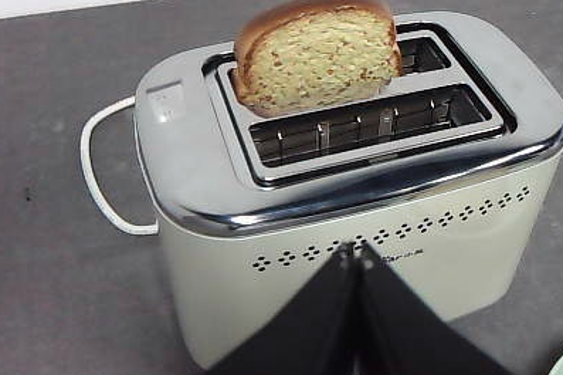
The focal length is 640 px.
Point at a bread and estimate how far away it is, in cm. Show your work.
Position in the image: (324, 49)
Edge pixels: (237, 67), (395, 35)
Apparent size = sqrt((395 - 237)^2 + (67 - 35)^2) = 161 px
True size: about 9.8 cm
Depth = focal length * true size / apparent size = 640 * 9.8 / 161 = 39.0 cm
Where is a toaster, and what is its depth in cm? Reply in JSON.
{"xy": [431, 172], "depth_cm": 34.3}
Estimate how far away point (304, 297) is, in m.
0.104
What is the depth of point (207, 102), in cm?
37.9
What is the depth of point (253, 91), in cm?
38.9
